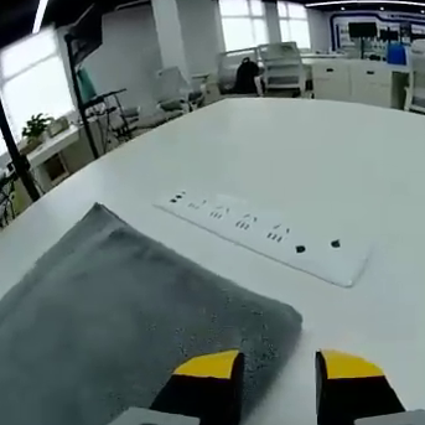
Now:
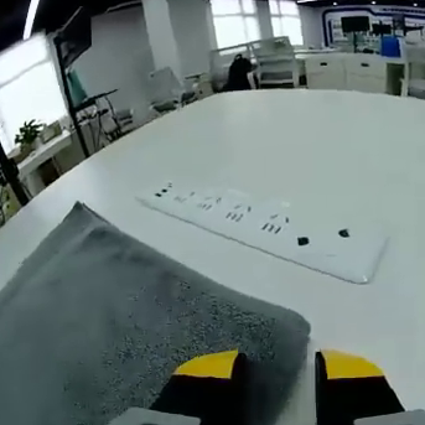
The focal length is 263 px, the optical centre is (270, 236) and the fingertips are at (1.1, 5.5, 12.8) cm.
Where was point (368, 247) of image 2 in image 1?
[355, 254]
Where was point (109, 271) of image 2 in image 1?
[131, 269]
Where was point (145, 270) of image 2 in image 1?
[165, 269]
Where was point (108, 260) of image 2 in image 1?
[129, 259]
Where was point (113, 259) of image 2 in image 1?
[134, 258]
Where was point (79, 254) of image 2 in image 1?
[99, 252]
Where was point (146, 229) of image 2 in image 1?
[164, 233]
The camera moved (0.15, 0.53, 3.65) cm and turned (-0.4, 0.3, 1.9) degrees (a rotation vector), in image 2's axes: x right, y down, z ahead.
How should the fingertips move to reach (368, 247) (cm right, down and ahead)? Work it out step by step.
Match in image 1: (355, 254)
Lens distortion: too large to triangulate
Depth ~ 18.9 cm
Right of the camera ~ 7.4 cm
Down from the camera ~ 0.8 cm
Offset = (right, down, depth) - fingertips = (7.4, 0.8, 18.9) - (1.1, 5.5, 12.8) = (6.3, -4.7, 6.1) cm
Between the fingers? no
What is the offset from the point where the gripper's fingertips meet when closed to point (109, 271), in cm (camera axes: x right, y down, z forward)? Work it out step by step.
Match in image 1: (131, 269)
Lens distortion: too large to triangulate
Depth ~ 20.0 cm
Right of the camera ~ -14.3 cm
Down from the camera ~ 3.1 cm
Offset = (right, down, depth) - fingertips = (-14.3, 3.1, 20.0) - (1.1, 5.5, 12.8) = (-15.4, -2.4, 7.2) cm
Between the fingers? no
